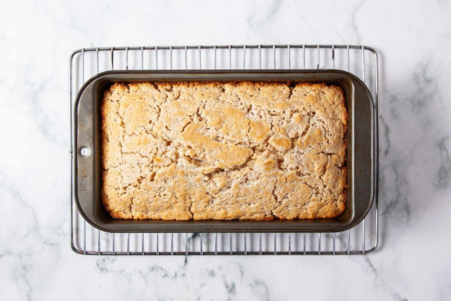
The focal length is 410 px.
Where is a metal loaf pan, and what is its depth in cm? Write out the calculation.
Pixel: (328, 77)
Opposite edges: (74, 153), (374, 149)
Apparent size = √((374 − 74)² + (153 − 149)²) = 300 px
True size ≈ 27.4 cm
Depth = focal length × true size ÷ apparent size = 410 × 27.4 ÷ 300 = 37.4 cm
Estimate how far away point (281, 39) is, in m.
0.432
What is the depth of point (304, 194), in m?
0.381
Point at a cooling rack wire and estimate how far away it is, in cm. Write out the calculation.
Pixel: (225, 60)
Opposite edges: (71, 155), (378, 142)
Apparent size = √((378 − 71)² + (155 − 142)²) = 307 px
True size ≈ 32.3 cm
Depth = focal length × true size ÷ apparent size = 410 × 32.3 ÷ 307 = 43.1 cm
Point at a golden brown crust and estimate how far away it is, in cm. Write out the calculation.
Pixel: (224, 151)
Opposite edges: (102, 149), (344, 151)
Apparent size = √((344 − 102)² + (151 − 149)²) = 242 px
True size ≈ 22.3 cm
Depth = focal length × true size ÷ apparent size = 410 × 22.3 ÷ 242 = 37.8 cm
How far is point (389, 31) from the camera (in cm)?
43.3
